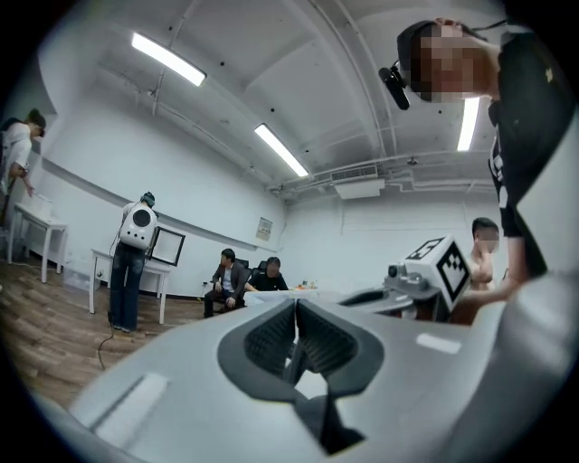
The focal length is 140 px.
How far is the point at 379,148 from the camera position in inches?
82.59

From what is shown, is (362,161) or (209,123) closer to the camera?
(209,123)

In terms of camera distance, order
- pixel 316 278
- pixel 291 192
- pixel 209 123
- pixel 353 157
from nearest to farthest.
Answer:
pixel 209 123 < pixel 353 157 < pixel 316 278 < pixel 291 192

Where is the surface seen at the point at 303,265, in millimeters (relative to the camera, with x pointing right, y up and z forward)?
(257, -870, 3336)

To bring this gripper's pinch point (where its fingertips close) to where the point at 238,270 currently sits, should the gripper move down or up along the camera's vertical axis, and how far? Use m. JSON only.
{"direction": "down", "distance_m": 0.549}

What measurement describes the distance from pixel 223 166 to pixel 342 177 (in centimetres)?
252.6

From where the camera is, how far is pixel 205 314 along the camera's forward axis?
65.23 inches

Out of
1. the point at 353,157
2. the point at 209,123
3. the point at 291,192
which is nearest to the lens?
the point at 209,123

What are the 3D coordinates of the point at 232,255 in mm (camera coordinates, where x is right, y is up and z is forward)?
(-909, -376, 1945)

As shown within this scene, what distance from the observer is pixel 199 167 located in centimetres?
226.5

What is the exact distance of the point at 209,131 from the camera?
1928 millimetres

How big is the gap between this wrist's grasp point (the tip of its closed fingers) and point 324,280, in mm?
3109

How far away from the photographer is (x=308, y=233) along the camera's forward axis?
3.54 metres

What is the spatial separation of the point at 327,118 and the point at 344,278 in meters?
3.07

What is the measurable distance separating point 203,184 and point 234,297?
7.224ft

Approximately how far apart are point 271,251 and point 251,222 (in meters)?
1.09

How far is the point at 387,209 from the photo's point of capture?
2.62 metres

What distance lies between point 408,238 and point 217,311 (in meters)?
3.77

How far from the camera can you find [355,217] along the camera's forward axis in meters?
3.00

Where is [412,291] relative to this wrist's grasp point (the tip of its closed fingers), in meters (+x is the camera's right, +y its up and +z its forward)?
(0.126, -0.015, 0.006)

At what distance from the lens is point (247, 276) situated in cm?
194.9

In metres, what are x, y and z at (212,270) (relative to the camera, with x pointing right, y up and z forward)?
(-1.700, -0.847, 2.563)

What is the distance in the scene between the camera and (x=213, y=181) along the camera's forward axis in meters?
2.52

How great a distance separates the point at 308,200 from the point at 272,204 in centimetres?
101.2

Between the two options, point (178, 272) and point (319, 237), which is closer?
point (178, 272)

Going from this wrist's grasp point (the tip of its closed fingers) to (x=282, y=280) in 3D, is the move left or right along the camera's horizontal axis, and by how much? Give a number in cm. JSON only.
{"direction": "left", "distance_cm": 16.0}
